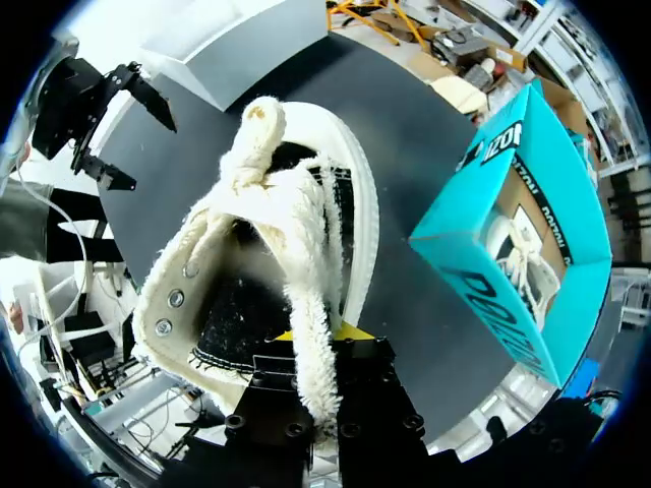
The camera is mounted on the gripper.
Distance of the shoebox at (509, 203) from the lens in inches? Roughly is fine.
Answer:
The camera is 11 in from the shoebox at (509, 203).
Compute the norm of the vector from the surface at (471, 199) to the shoebox at (509, 203). (Unit: inches) Roughly is fine.
Answer:
About 9 in.
Is the surface at (437, 250) or the surface at (154, 249) the nearer one?
Answer:
The surface at (437, 250), it seems.
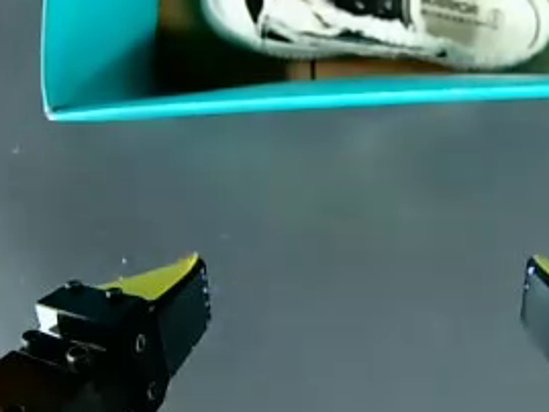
Distance of the surface at (272, 3) from the lens in inches? Roughly is fine.
Answer:
The camera is 10 in from the surface at (272, 3).
Compute the norm of the vector from the surface at (150, 335) to the table at (329, 204). (Unit: inches) Roughly is fine.
Answer:
About 11 in.
Is the surface at (150, 335) or the surface at (96, 131) the nearer one?
Answer:
The surface at (150, 335), it seems.
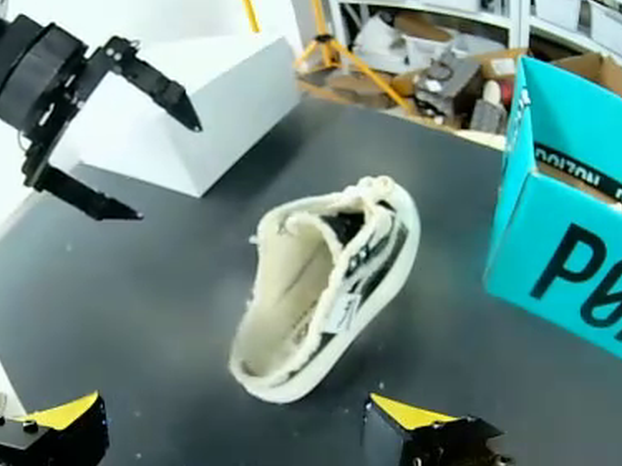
Distance of the surface at (60, 17) from the lens in inches? Roughly is fine.
Answer:
The camera is 41 in from the surface at (60, 17).
Compute the norm of the vector from the surface at (92, 10) to the surface at (485, 105). (Unit: inches) Roughly is fine.
Answer:
About 75 in.
Is the surface at (98, 19) or the surface at (2, 450) the nearer one?
Answer:
The surface at (2, 450), it seems.
